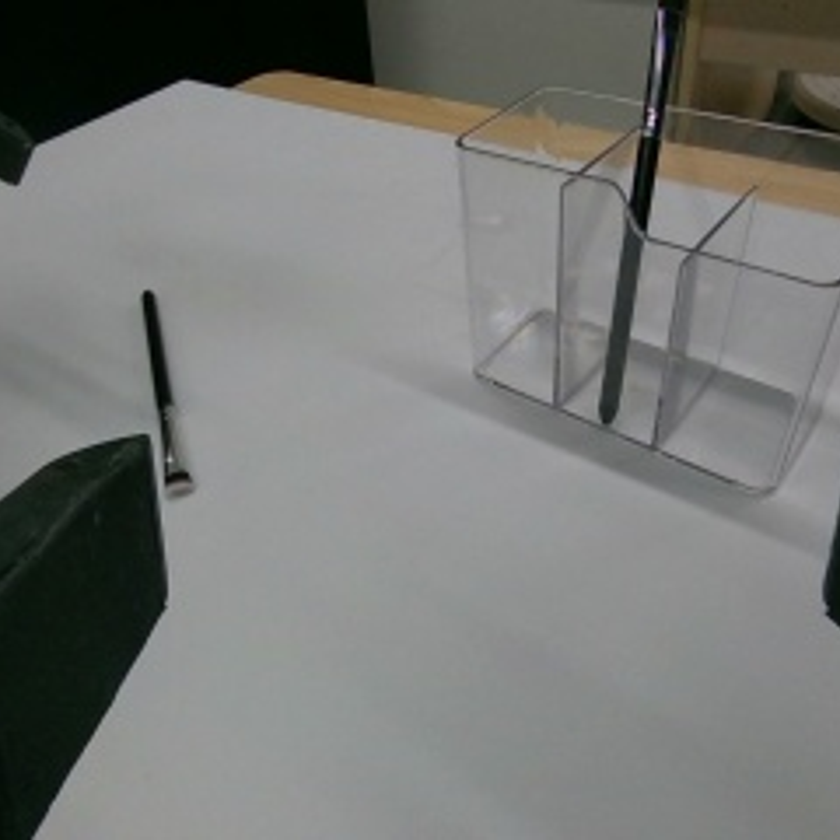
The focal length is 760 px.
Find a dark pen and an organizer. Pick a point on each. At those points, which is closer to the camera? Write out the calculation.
Dark pen: pixel (176, 470), depth ≈ 29.0 cm
Organizer: pixel (775, 197), depth ≈ 25.3 cm
Depths: 25.3 < 29.0
Closer to the camera: organizer
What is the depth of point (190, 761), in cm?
21.0
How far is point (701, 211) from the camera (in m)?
0.271
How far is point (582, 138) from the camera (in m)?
0.282
